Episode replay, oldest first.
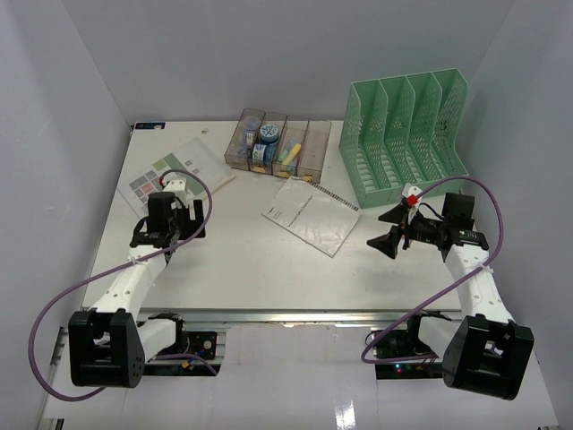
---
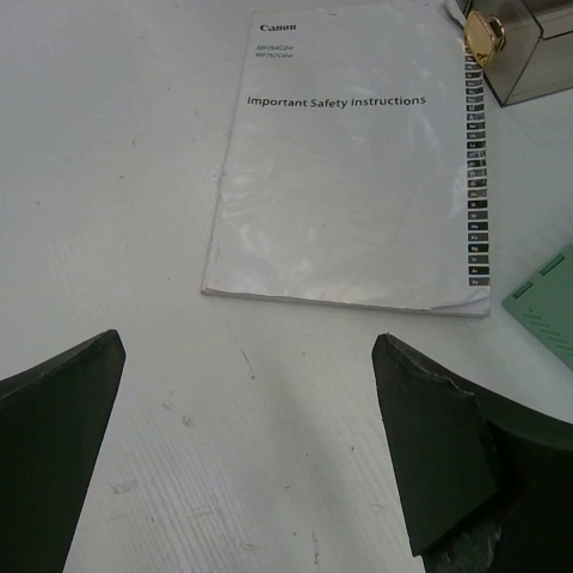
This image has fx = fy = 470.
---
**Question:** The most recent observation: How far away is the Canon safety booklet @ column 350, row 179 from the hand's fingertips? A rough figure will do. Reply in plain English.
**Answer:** The distance separating the Canon safety booklet @ column 350, row 179 from the fingertips is 213 mm.

